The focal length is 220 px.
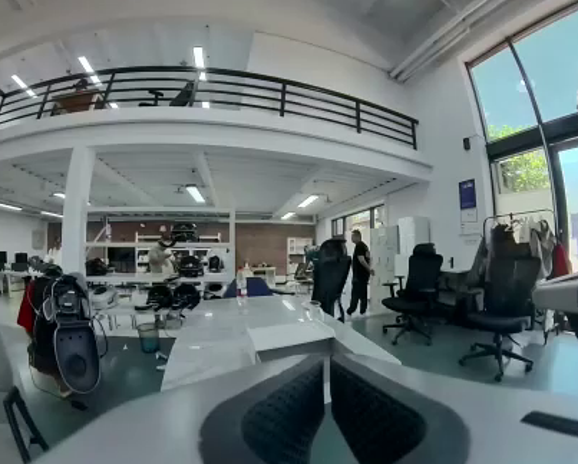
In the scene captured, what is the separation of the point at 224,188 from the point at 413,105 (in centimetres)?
445.4

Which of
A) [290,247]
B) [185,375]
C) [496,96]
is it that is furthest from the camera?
[290,247]

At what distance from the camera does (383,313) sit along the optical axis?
133.10 inches

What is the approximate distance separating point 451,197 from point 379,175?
1.506 m

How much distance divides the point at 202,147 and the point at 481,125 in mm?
4136

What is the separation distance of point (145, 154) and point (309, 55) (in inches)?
123.09

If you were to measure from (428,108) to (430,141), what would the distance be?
711mm

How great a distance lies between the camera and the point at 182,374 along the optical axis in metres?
0.484

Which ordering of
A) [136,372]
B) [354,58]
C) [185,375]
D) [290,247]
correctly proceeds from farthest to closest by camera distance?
[290,247], [354,58], [136,372], [185,375]

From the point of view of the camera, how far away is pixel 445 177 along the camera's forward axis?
9.929 ft

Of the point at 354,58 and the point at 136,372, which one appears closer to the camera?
the point at 136,372

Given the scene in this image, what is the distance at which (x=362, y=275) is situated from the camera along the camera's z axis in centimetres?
349.3

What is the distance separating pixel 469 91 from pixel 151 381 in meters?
5.585

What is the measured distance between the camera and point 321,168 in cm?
349.1

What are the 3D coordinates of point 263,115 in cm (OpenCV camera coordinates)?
(-35.8, -149.3, 265.7)

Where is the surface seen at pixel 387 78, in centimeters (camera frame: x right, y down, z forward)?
(187.3, -316.8, 362.5)

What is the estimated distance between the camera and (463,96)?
2589 mm

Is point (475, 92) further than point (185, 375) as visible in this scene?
Yes

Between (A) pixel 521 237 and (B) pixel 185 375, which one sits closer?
(B) pixel 185 375

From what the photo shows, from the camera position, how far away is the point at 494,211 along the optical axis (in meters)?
2.370

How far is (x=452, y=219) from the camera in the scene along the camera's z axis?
9.454ft

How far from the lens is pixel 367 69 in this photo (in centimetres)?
351.7

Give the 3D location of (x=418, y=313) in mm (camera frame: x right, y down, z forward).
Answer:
(1369, 874, 1951)
